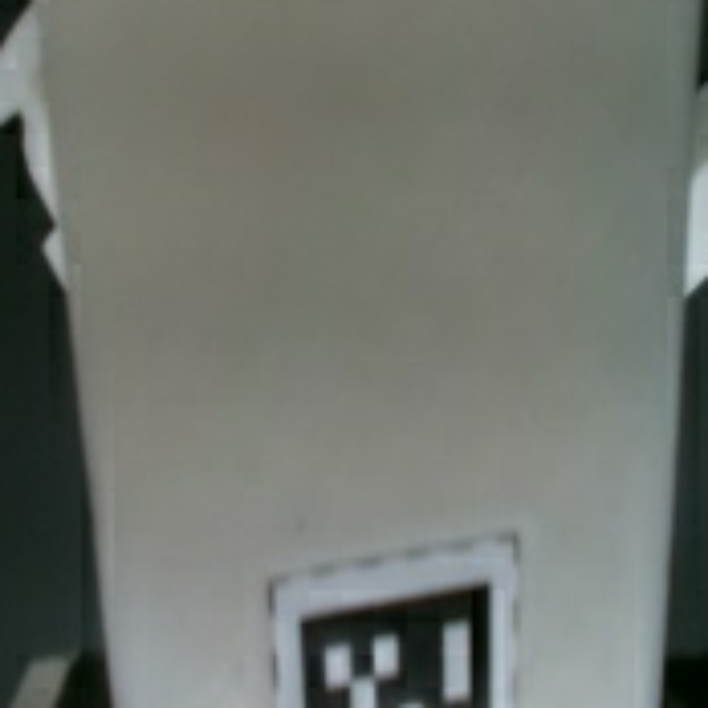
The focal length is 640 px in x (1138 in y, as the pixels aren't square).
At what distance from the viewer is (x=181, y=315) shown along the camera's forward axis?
0.06 metres

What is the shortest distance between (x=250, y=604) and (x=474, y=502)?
0.072 feet

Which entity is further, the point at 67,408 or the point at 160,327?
the point at 67,408

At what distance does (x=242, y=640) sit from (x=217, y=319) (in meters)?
0.02

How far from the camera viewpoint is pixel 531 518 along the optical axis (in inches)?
2.44

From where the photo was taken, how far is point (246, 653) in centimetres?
6.2

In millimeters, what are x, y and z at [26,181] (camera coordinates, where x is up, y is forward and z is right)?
(34, 222, -113)

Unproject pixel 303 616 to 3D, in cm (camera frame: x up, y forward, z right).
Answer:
(-1.4, 6.2, -0.5)

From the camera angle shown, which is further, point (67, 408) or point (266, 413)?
point (67, 408)

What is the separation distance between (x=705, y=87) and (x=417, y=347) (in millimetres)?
214

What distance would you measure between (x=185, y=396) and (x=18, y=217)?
0.648 ft

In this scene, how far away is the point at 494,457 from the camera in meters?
0.06

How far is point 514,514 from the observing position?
0.06m

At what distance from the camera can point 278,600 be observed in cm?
6.1

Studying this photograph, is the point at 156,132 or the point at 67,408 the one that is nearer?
the point at 156,132

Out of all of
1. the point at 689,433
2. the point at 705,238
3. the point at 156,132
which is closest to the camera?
the point at 156,132

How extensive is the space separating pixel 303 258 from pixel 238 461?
0.01 m

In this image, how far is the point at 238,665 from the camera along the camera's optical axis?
62 mm

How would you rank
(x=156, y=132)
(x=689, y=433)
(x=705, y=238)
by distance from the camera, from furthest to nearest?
(x=689, y=433) → (x=705, y=238) → (x=156, y=132)

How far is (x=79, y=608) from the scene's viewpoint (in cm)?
25.9

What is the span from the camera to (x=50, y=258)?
228 mm

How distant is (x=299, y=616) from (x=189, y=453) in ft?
0.04

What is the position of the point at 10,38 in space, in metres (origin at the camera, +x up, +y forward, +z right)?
(0.058, 0.211, -0.113)
